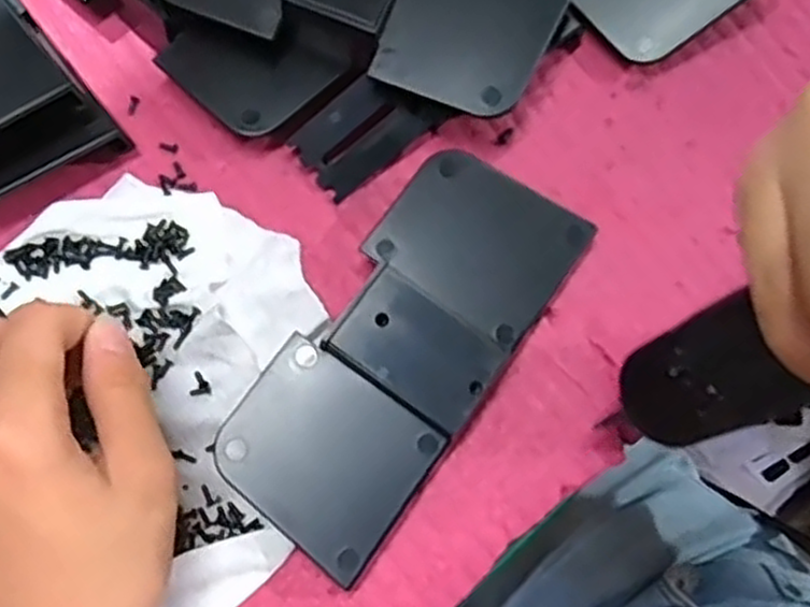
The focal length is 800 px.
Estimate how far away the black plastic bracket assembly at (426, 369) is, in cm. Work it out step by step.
Endpoints: (521, 183), (274, 527)
True size ≈ 16.2 cm
Size in pixels = √((521 − 274)² + (527 − 183)²) = 423 px
Depth = focal length × true size ÷ size in pixels = 800 × 16.2 ÷ 423 = 30.6 cm
